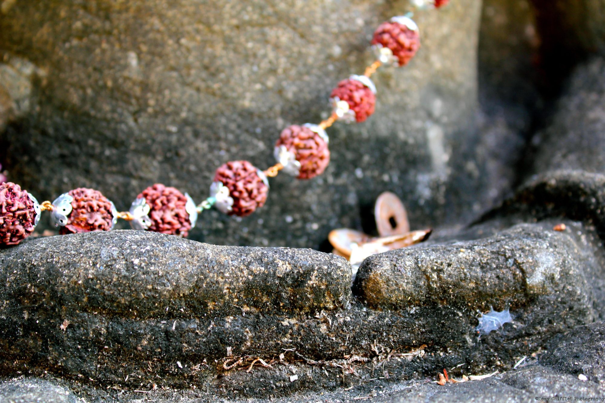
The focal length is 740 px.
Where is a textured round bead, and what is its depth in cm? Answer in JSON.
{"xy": [89, 212], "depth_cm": 28.5}
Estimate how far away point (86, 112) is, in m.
0.334
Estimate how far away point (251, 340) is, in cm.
25.0
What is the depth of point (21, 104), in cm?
34.3
